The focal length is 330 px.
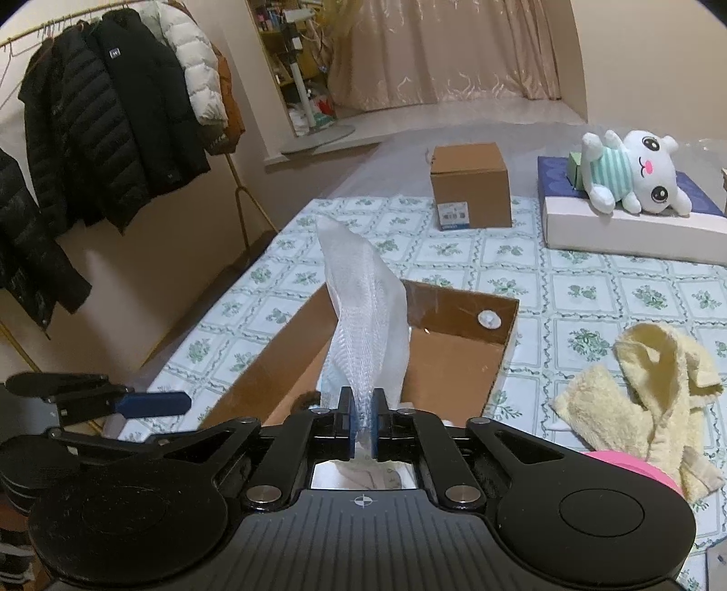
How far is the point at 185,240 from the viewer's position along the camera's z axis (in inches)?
52.53

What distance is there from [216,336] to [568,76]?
5.462 feet

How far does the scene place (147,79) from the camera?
0.602 metres

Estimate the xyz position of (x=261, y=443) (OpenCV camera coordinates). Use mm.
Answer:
(-27, 34, 83)

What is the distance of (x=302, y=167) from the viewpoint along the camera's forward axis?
150.2 centimetres

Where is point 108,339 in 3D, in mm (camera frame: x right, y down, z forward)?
(-1009, 100, 1070)

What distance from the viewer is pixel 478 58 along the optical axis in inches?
55.91

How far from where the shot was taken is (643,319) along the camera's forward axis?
29.7cm

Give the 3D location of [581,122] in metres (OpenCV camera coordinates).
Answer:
(0.815, -0.716, 0.921)

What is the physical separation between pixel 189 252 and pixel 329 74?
1415mm

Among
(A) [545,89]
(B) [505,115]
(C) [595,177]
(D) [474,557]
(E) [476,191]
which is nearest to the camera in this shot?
(D) [474,557]

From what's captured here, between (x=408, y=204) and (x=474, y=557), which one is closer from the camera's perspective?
(x=474, y=557)

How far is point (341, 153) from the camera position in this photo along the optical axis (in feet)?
4.549

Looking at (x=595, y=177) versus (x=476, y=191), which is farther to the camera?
(x=476, y=191)

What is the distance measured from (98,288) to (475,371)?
4.340 ft

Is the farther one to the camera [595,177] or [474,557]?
[595,177]

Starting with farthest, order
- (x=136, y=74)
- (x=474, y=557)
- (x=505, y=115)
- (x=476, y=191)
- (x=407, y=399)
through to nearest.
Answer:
(x=505, y=115) > (x=136, y=74) > (x=476, y=191) > (x=407, y=399) > (x=474, y=557)

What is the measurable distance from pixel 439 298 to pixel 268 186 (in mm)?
1564

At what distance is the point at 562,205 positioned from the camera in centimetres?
41.0

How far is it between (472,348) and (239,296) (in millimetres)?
374

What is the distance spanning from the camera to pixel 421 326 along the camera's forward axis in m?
0.383

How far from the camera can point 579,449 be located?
23.3cm

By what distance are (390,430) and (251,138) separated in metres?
1.736
